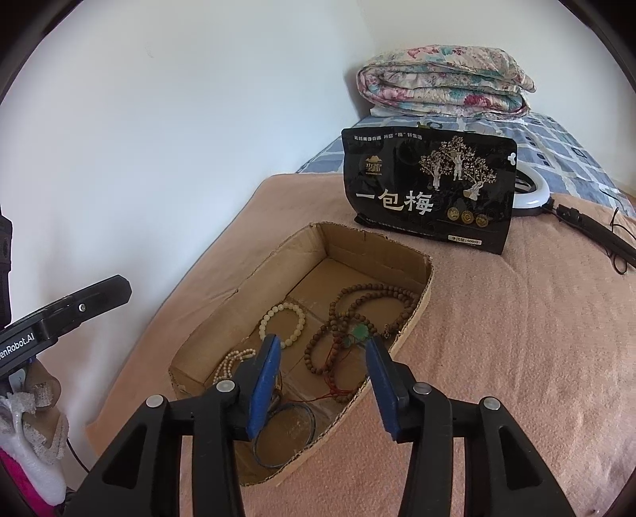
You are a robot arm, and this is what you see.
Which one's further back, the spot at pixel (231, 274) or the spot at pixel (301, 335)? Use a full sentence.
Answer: Ranking the spot at pixel (231, 274) and the spot at pixel (301, 335) by depth, the farther comes out as the spot at pixel (231, 274).
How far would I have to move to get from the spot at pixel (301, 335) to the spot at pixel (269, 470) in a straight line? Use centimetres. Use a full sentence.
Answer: Going straight from the spot at pixel (301, 335) to the spot at pixel (269, 470) covers 15.4 cm.
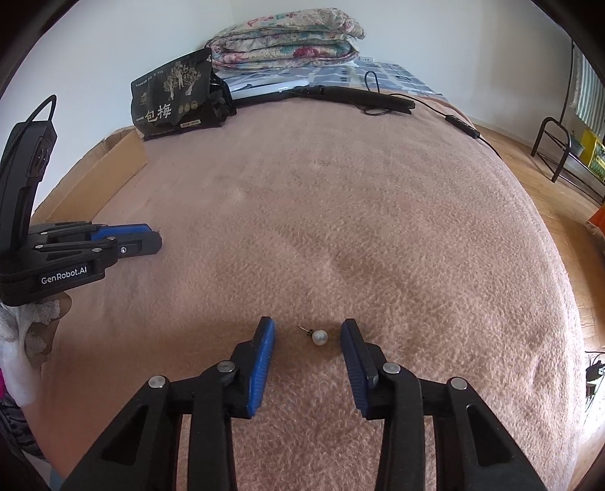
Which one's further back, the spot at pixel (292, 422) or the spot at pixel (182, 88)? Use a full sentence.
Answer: Ranking the spot at pixel (292, 422) and the spot at pixel (182, 88) by depth, the farther comes out as the spot at pixel (182, 88).
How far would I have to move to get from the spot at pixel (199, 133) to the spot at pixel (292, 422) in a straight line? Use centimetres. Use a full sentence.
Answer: Going straight from the spot at pixel (199, 133) to the spot at pixel (292, 422) covers 40.1 cm.
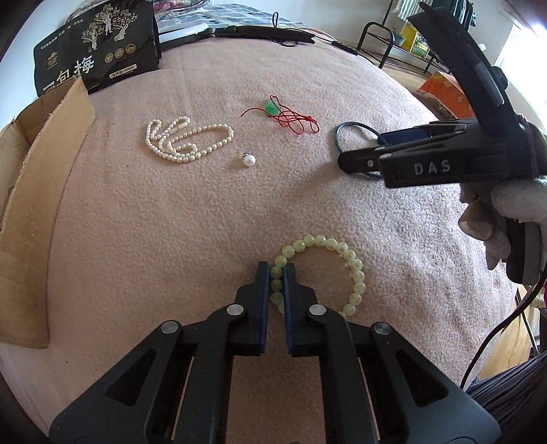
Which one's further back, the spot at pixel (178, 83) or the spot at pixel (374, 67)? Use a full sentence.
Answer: Ranking the spot at pixel (178, 83) and the spot at pixel (374, 67) by depth, the farther comes out as the spot at pixel (374, 67).
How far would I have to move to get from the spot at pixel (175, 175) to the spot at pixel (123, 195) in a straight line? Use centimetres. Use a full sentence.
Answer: Going straight from the spot at pixel (175, 175) to the spot at pixel (123, 195) covers 4.5 cm.
